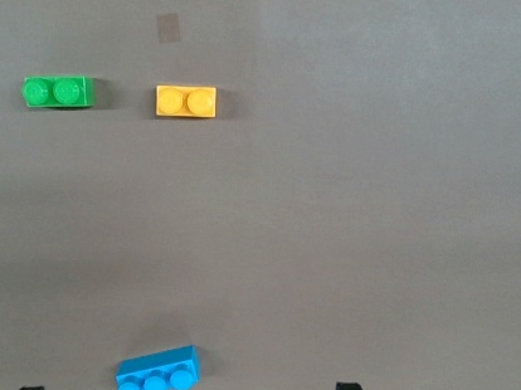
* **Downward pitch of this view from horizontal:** 78 deg
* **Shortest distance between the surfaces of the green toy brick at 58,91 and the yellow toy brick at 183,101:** 7.1 centimeters
